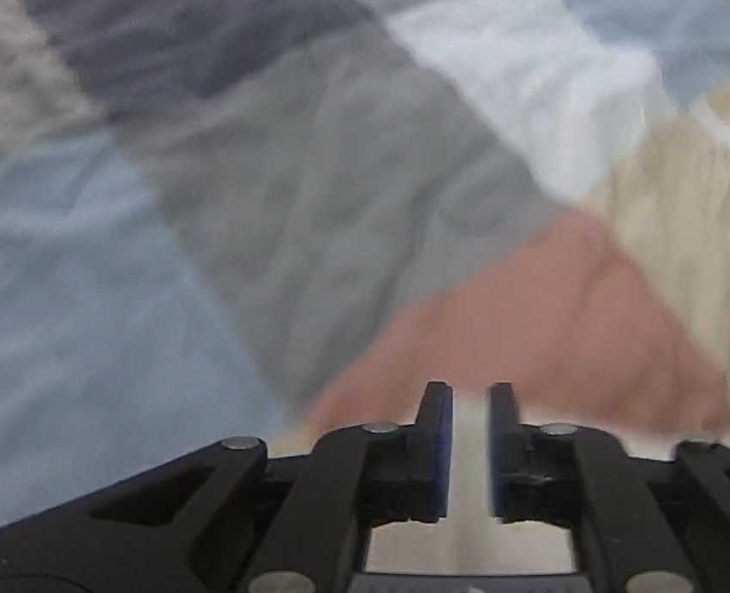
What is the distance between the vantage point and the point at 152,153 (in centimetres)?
25.5

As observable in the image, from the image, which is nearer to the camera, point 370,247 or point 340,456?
point 340,456

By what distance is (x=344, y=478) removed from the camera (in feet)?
0.29

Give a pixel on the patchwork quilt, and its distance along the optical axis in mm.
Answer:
(216, 122), 273 mm

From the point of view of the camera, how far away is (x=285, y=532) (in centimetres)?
7.6

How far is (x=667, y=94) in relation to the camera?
0.38 meters

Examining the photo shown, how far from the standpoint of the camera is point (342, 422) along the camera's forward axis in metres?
0.21

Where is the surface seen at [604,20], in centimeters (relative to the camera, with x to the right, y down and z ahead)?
(17.0, -20.1, 41.4)

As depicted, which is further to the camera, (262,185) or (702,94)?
(702,94)

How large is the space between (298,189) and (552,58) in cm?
19.6

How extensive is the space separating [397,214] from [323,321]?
61mm

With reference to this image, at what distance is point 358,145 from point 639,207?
146 mm

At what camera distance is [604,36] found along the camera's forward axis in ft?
1.31

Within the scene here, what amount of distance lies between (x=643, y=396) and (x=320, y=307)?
13.0 centimetres

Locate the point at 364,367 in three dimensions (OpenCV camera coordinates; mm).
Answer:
(0, 25, 225)

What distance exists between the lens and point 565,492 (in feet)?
0.32

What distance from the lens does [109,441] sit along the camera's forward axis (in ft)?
0.62

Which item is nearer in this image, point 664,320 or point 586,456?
point 586,456
